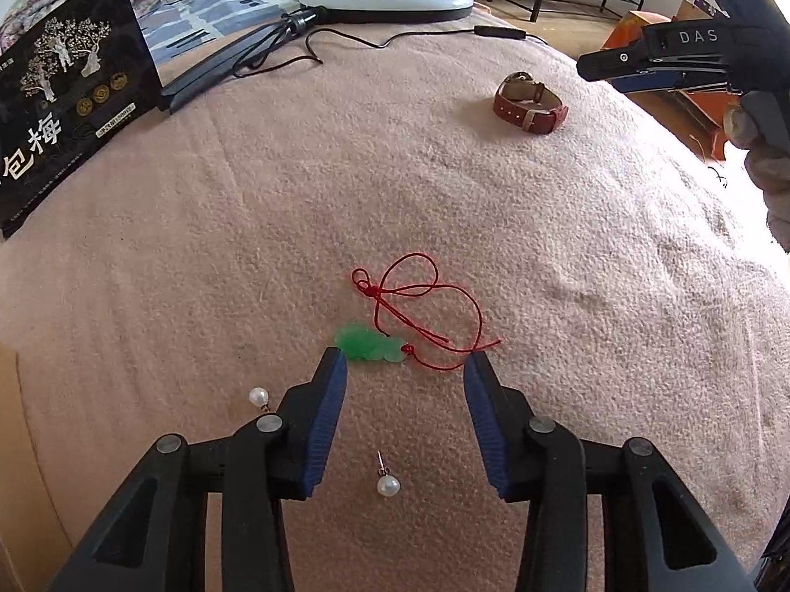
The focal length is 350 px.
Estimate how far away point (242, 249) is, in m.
0.170
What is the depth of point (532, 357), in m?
0.151
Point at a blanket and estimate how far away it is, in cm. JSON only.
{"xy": [181, 275], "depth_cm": 15.9}
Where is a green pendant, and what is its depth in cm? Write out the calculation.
Location: (358, 341)
Endpoints: (335, 340), (403, 344)
Size in pixels = √((403 - 335)² + (344 - 340)²) = 68 px
True size ≈ 3.0 cm
Distance from the camera = focal length × true size / size in pixels = 350 × 3.0 / 68 = 15.4 cm
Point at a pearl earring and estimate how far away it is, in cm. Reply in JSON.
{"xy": [389, 484], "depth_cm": 11.6}
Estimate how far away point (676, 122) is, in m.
0.962
